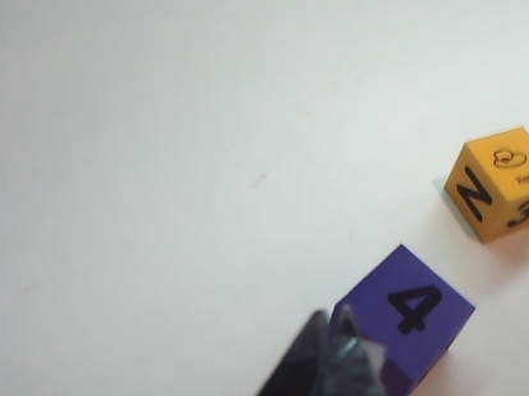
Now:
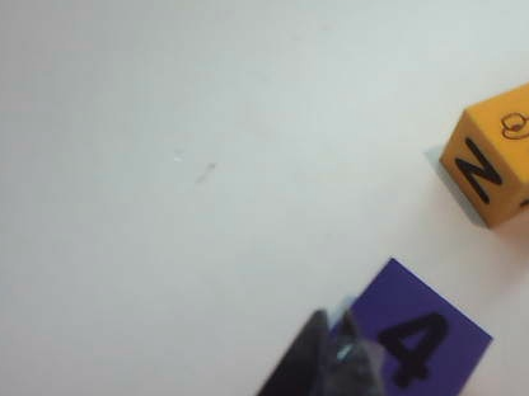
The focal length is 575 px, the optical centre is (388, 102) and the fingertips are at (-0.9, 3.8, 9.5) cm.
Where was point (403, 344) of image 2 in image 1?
[406, 304]
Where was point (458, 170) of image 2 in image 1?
[458, 195]
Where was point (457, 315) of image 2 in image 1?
[449, 289]
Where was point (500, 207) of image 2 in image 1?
[491, 224]
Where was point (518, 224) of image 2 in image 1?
[506, 241]
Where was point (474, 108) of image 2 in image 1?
[473, 143]
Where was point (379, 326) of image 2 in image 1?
[387, 290]
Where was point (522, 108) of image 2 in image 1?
[510, 145]
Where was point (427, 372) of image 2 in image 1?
[424, 326]
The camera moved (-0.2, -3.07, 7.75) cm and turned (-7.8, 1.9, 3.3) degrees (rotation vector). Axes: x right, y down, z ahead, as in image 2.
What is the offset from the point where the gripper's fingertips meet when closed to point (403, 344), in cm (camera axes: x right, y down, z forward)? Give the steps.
Match in image 1: (406, 304)
Lens distortion: small
Without the rotation = (406, 304) rotated by (7.8, -1.9, -3.3) degrees = (396, 219)
Disparity in y = 219 − 344 = -125 px
Pixels from centre = 219 − 102 = 117 px
Depth = (focal length × move down − pixels from centre × move ahead) ÷ disparity = (575 × (-3.07) − 117 × 7.75) ÷ (-125) = (-1765.25 − 906.75) ÷ (-125) = -2672 ÷ (-125) = 21.4 cm
Right of the camera = (x − centre x) × depth ÷ focal length = (403 − 388) × 21.4 ÷ 575 = 0.6 cm
Down from the camera = (y − centre y) × depth ÷ focal length = (344 − 102) × 21.4 ÷ 575 = 9.0 cm
From the fingertips = (right, down, depth) − fingertips = (0.6, 9.0, 21.4) − (-0.9, 3.8, 9.5) = (1.5, 5.2, 11.9) cm
Would the fingertips close on that exact spot? no
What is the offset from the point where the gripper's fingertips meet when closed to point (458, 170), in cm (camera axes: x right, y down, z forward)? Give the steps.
Match in image 1: (458, 195)
Lens distortion: small
Without the rotation = (458, 195) rotated by (7.8, -1.9, -3.3) degrees = (441, 112)
Disparity in y = 112 − 170 = -58 px
Pixels from centre = 112 − 102 = 10 px
Depth = (focal length × move down − pixels from centre × move ahead) ÷ disparity = (575 × (-3.07) − 10 × 7.75) ÷ (-58) = (-1765.25 − 77.5) ÷ (-58) = -1842.75 ÷ (-58) = 31.8 cm
Right of the camera = (x − centre x) × depth ÷ focal length = (458 − 388) × 31.8 ÷ 575 = 3.9 cm
Down from the camera = (y − centre y) × depth ÷ focal length = (170 − 102) × 31.8 ÷ 575 = 3.8 cm
From the fingertips = (right, down, depth) − fingertips = (3.9, 3.8, 31.8) − (-0.9, 3.8, 9.5) = (4.8, 0.0, 22.3) cm
Would the fingertips close on that exact spot? no
